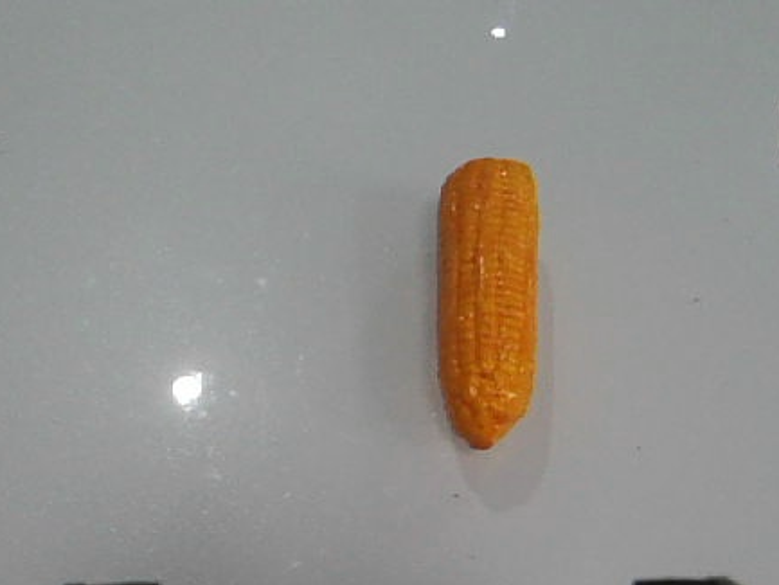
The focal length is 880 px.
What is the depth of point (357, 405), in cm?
37.2
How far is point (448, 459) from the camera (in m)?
0.361
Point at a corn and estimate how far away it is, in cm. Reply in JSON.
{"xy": [488, 207], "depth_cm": 37.3}
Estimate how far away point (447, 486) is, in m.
0.354
